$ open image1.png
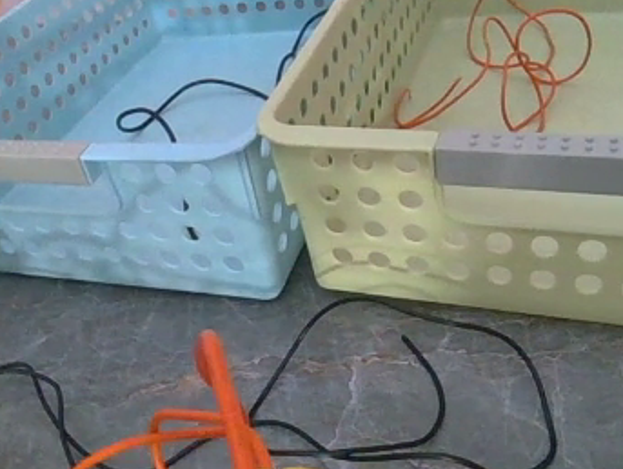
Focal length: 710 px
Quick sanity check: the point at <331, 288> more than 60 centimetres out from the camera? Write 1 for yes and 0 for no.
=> 0
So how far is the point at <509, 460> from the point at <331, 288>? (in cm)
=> 9.7 centimetres
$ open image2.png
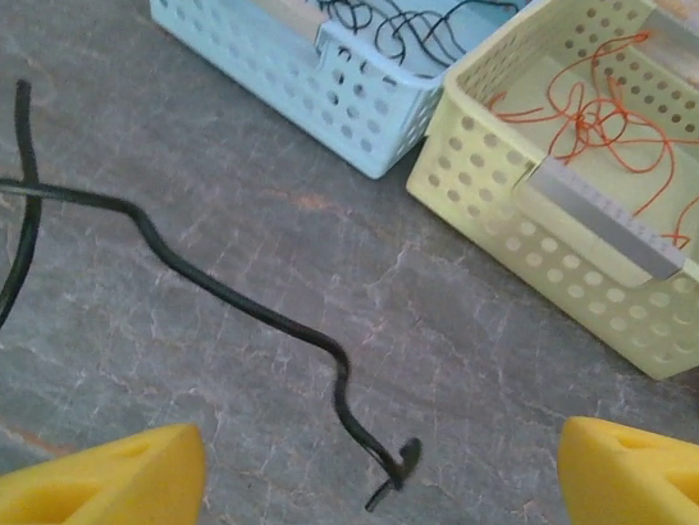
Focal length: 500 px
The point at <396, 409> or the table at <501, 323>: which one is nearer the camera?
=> the point at <396, 409>
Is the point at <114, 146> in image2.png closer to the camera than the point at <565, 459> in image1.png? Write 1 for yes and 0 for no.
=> 0
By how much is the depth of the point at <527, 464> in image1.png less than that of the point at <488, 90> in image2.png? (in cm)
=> 12.6 centimetres
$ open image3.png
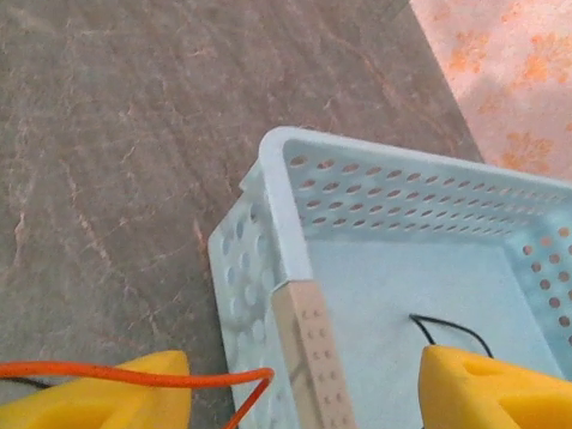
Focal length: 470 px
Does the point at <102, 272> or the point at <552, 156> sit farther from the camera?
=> the point at <552, 156>
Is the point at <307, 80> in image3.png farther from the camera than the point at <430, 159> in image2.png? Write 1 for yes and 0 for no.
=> 1
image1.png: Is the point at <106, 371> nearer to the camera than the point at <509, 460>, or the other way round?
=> the point at <509, 460>
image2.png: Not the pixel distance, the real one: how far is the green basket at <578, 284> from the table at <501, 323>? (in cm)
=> 4.7 centimetres
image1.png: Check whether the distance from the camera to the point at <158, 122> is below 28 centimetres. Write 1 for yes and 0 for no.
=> 0
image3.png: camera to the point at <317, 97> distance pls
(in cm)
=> 35.9 centimetres
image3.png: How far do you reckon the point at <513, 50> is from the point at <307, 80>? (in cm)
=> 23.2 centimetres
